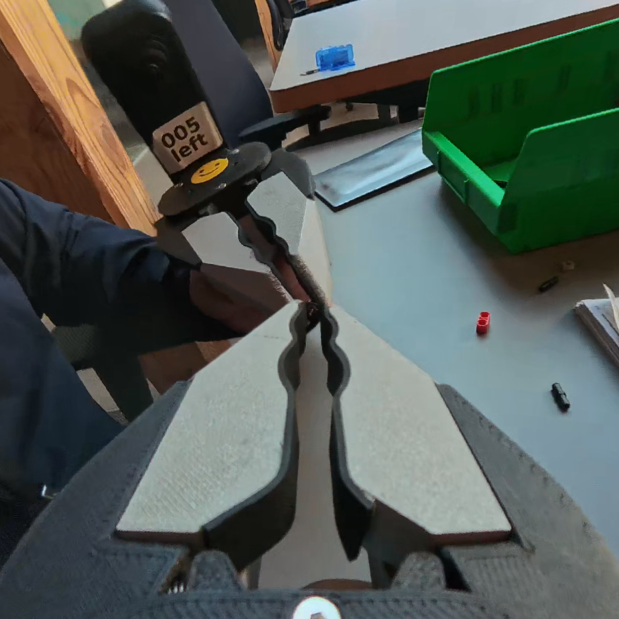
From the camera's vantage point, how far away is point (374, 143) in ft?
2.008

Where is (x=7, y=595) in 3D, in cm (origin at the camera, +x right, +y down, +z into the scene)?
(-4.1, 3.9, 5.3)

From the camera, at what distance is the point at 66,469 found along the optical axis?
240 mm

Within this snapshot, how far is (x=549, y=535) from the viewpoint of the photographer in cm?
6.0

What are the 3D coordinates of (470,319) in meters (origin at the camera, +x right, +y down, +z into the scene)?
(0.119, 0.008, 0.298)

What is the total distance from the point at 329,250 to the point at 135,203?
635 millimetres

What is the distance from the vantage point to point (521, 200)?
0.996 feet

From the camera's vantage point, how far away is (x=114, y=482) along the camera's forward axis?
7.0 centimetres

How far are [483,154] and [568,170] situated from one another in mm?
200

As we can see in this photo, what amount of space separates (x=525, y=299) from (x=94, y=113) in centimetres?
86.6

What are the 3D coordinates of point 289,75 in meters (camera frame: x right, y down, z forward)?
(-0.031, -0.381, 0.708)

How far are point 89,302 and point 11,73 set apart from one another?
0.522 m

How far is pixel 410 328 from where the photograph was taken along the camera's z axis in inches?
11.97

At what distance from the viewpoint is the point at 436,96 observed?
442mm

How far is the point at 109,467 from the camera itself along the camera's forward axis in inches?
2.88

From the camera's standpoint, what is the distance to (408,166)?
50.5cm
